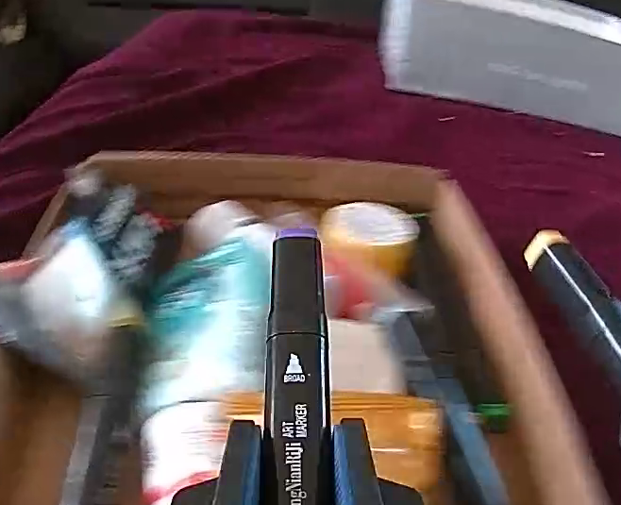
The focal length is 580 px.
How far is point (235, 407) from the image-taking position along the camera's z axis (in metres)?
0.17

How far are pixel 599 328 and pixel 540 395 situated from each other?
0.224 ft

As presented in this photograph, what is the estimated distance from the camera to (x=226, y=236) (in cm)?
25.6

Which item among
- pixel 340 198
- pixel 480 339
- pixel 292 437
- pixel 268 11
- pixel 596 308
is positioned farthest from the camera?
pixel 268 11

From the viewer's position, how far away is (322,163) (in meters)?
0.31

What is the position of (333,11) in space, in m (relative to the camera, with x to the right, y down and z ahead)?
(0.062, -0.613, 1.383)

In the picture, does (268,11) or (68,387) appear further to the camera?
(268,11)

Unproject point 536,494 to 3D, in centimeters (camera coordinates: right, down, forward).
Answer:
(8.3, 8.7, 18.6)

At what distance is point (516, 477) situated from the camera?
197 mm

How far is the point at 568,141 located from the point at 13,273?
1.513ft

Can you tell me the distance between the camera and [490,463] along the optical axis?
0.18 meters

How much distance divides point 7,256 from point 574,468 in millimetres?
270

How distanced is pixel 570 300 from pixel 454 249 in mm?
137

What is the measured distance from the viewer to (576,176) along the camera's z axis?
42.6cm

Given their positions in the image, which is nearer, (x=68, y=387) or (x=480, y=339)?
(x=68, y=387)

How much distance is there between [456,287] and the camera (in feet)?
0.89

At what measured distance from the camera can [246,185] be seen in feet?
1.01

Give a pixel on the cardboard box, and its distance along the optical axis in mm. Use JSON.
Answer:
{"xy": [512, 336], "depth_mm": 231}
